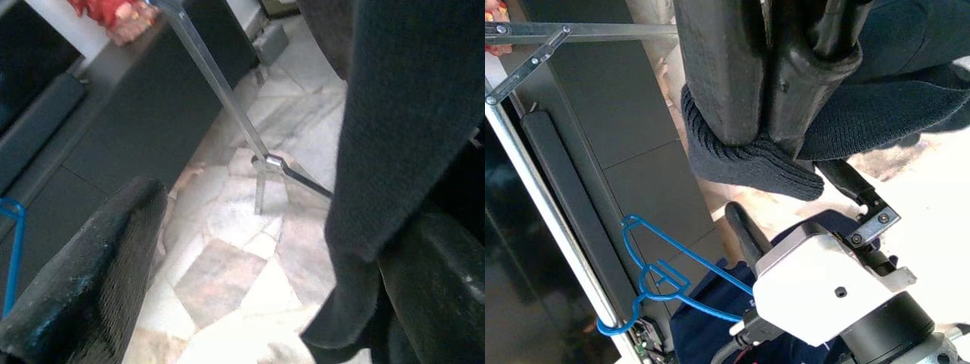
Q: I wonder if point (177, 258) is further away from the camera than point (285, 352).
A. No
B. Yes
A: B
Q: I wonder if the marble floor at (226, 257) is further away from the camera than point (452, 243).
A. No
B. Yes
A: B
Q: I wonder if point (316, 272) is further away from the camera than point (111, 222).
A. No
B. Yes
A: B
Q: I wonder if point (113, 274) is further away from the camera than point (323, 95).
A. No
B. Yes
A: A
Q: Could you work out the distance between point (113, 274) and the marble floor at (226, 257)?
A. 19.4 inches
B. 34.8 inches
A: B
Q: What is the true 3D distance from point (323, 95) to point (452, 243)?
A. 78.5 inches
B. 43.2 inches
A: B
